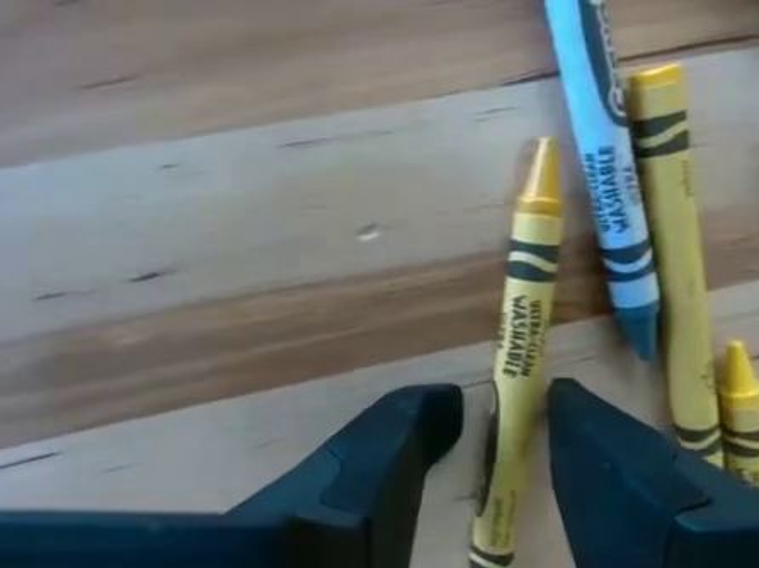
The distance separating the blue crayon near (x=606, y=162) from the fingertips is 5.1 centimetres.
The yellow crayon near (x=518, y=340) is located 2.0 centimetres from the end effector's fingertips.
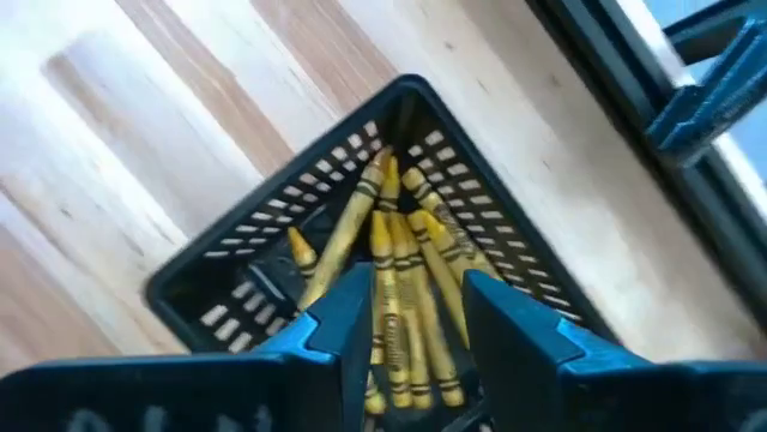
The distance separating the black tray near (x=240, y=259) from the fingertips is 8.6 centimetres.
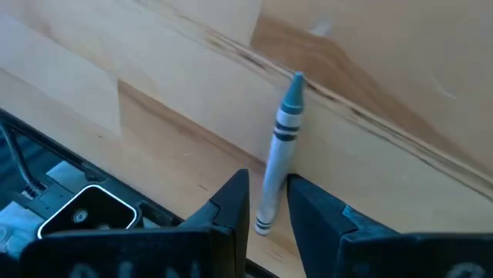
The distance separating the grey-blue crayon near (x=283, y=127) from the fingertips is 3.1 centimetres.
